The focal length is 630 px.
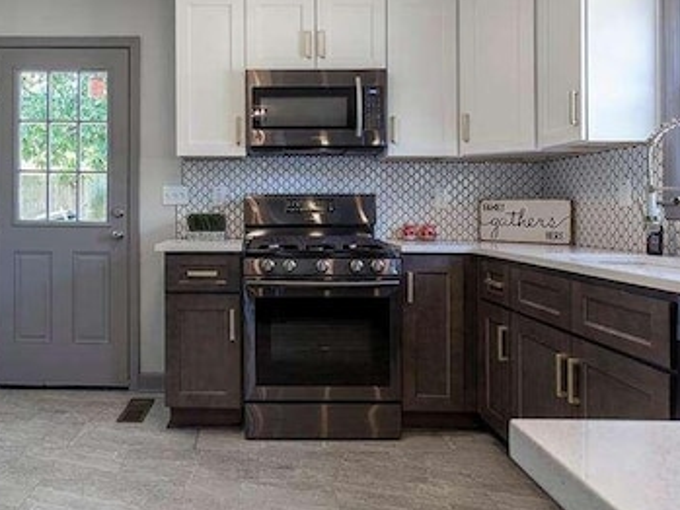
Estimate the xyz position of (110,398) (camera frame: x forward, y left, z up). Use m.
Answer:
(3.54, 1.32, -0.81)

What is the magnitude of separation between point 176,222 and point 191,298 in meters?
0.77

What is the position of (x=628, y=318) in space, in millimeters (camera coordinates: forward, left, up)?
(2024, -836, -177)

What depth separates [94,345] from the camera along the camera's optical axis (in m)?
3.66

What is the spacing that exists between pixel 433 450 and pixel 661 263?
1263mm

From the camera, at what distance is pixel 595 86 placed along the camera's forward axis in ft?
9.10

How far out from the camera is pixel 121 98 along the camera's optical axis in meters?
3.57

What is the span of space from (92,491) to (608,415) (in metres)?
1.84

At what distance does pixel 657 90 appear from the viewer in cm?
279

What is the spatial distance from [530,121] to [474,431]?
1.53 metres

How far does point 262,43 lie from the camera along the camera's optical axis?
3.22 metres

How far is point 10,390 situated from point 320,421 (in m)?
1.92

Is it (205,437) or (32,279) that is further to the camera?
(32,279)

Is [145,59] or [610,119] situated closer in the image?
[610,119]

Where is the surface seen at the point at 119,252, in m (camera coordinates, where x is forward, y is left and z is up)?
(3.63, 1.32, 0.02)

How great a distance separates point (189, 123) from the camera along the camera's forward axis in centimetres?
323

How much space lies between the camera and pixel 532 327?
2664 mm

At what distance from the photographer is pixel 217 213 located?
3583mm

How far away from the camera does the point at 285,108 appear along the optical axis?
10.5 ft

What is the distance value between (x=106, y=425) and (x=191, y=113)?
165 centimetres

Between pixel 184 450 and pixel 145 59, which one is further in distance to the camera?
pixel 145 59
